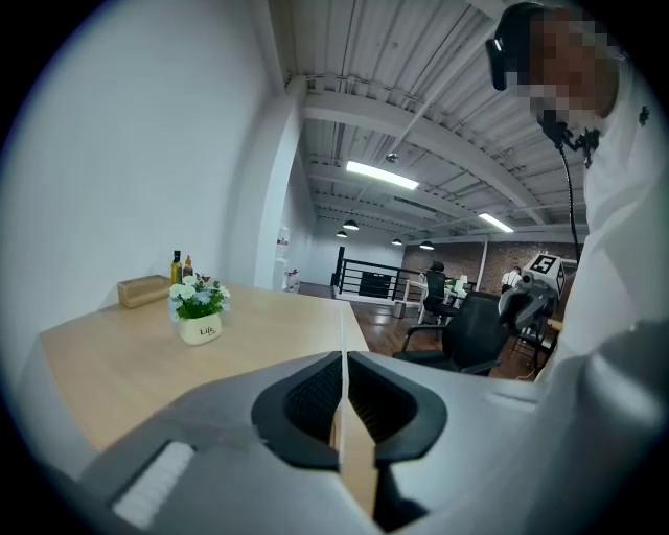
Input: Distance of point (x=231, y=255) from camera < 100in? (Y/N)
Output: Y.
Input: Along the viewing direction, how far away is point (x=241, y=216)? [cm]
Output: About 113.1cm.
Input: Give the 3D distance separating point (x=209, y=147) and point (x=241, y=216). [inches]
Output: About 22.7in.
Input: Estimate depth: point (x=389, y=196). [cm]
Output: About 343.4cm.
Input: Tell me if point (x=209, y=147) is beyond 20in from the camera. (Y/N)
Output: Y.
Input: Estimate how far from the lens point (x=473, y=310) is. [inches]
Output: About 34.7in.
